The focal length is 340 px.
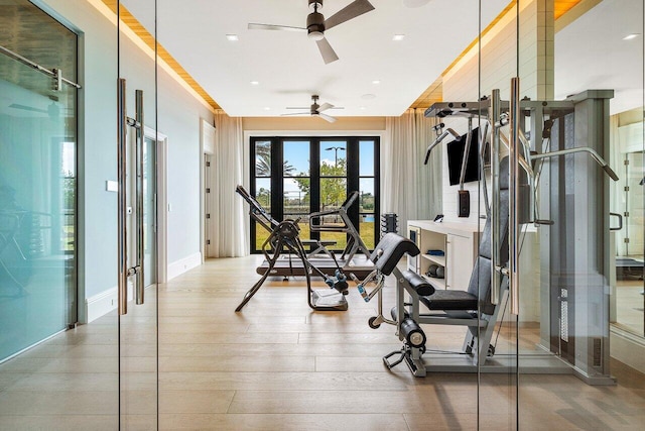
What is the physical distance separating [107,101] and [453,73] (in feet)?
14.7

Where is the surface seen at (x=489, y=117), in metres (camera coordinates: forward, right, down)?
(1.32, 0.64, -0.38)

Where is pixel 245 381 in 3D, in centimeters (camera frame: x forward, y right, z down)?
(198, -44, 95)

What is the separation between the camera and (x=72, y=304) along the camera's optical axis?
7.00ft

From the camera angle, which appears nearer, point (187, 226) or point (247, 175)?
point (187, 226)

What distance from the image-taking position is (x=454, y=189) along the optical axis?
498 centimetres

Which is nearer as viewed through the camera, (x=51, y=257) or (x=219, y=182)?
(x=51, y=257)

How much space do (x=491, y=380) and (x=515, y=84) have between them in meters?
1.15

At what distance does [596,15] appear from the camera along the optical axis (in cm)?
150

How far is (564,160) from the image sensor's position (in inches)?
61.2

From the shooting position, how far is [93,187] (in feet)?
6.57

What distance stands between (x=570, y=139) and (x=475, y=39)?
249 cm

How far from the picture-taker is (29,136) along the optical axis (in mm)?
2197

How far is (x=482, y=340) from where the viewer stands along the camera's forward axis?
5.63 ft

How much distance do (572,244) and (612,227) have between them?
0.55 ft

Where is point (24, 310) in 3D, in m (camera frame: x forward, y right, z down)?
(2.08, -1.80, 0.57)

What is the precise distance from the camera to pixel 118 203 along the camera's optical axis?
43.9 inches

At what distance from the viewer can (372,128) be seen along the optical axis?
6.95 meters

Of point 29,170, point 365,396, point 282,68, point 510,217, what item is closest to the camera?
point 510,217

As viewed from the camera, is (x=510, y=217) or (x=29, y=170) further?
(x=29, y=170)

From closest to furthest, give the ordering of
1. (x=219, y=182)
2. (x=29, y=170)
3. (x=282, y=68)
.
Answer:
(x=29, y=170) → (x=282, y=68) → (x=219, y=182)

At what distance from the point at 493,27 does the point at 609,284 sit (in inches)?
52.7

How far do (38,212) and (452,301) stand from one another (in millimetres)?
2719
